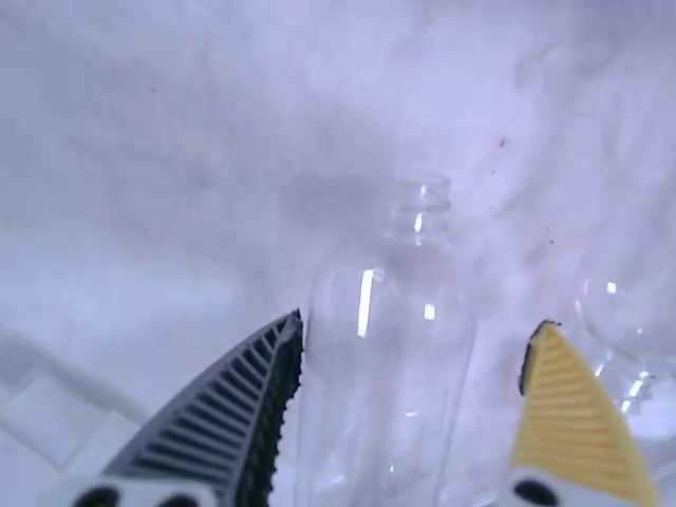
Input: Camera-to-point at [635, 343] range, in centimeters? Round it. Don't use digits.
Output: sixteen centimetres
Input: Which is nearer to us in this shot, the point at [249, 79] or the point at [643, 249]?
Output: the point at [249, 79]
Input: The point at [179, 321] — depth, in centimeters? Round it. Don't use digits.
Output: fourteen centimetres
Input: What's the distance from my viewpoint to the point at [335, 183], in centimeters? Round it. Don't use digits.
Output: fourteen centimetres
Input: distance the point at [635, 343] and the point at [82, 288]
Measure in centimeters. Round it. Don't use digits.
Output: eighteen centimetres
Input: Estimate depth: the point at [82, 288]. Measure in centimeters. Round it. Don't use digits.
Output: fourteen centimetres
Input: how far away is the point at [325, 110] from the camera in this shot
Measure in centimeters. Round it. Don't use digits.
Output: thirteen centimetres
Input: How far is the point at [249, 79] away from the point at [643, 249], in centimeters? Round it. Don't use digits.
Output: thirteen centimetres
